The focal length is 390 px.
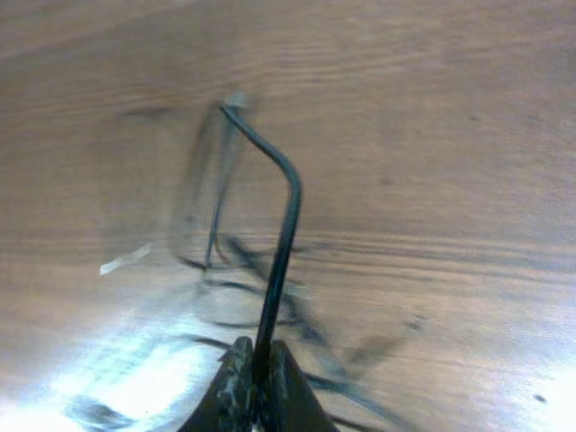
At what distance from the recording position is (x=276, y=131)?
366mm

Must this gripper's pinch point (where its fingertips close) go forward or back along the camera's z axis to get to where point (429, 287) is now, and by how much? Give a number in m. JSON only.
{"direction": "forward", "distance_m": 0.230}

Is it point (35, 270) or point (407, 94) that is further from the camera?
point (35, 270)

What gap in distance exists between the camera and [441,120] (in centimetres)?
31.5

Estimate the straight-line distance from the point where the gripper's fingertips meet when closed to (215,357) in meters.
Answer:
0.338

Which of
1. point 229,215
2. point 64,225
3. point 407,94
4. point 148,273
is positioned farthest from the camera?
point 64,225

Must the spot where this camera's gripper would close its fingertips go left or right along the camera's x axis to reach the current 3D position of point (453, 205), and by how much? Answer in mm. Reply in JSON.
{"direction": "right", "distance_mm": 136}

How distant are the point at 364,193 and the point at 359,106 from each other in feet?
0.246

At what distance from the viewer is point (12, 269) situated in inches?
20.46

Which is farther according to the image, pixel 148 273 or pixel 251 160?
pixel 148 273

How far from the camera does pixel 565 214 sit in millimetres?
289

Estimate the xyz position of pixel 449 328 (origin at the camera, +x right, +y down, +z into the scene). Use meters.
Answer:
(0.130, 0.091, 0.321)

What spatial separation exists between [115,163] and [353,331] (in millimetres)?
318

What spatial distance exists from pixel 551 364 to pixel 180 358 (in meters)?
0.340

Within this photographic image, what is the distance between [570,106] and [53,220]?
1.792ft

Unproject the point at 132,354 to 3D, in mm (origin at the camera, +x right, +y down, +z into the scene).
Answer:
(-183, 163, 447)

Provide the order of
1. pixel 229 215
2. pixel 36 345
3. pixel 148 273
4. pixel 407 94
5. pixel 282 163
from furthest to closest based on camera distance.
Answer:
pixel 36 345
pixel 148 273
pixel 229 215
pixel 282 163
pixel 407 94

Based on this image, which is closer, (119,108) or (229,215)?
(229,215)

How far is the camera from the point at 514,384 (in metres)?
0.307

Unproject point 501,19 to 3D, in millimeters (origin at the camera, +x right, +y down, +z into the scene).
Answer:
(158, -146, 296)

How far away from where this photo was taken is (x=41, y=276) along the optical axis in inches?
19.62

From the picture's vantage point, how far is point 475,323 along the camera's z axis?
31.4 cm

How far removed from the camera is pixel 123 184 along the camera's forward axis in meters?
0.438

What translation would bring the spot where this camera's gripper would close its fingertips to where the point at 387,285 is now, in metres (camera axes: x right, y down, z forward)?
(0.090, 0.024, 0.242)

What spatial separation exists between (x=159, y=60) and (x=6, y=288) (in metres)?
0.394

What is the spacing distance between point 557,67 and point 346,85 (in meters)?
0.151

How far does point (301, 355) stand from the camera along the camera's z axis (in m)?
0.369
